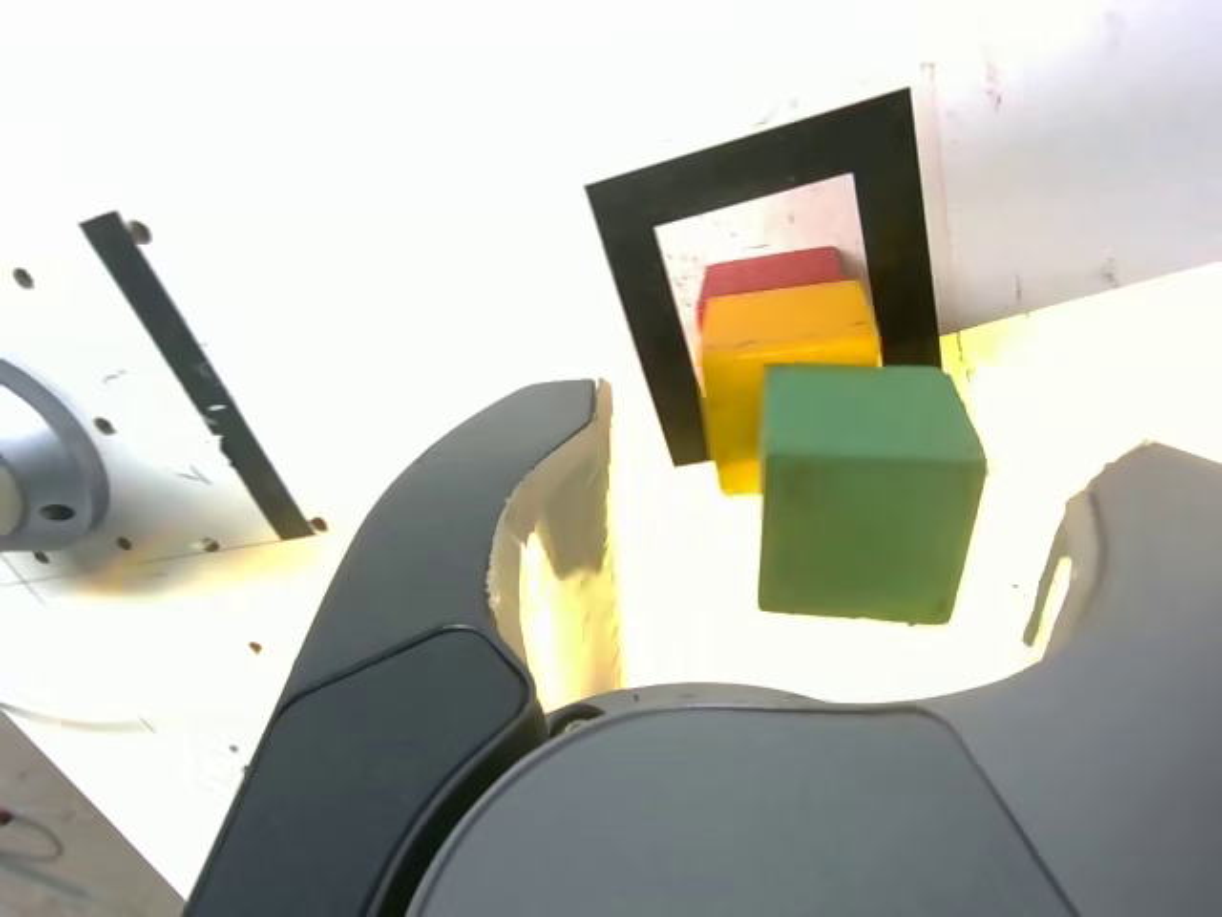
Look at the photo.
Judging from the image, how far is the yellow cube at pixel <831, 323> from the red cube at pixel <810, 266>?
~5.6 cm
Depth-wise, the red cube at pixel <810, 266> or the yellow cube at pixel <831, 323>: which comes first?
the yellow cube
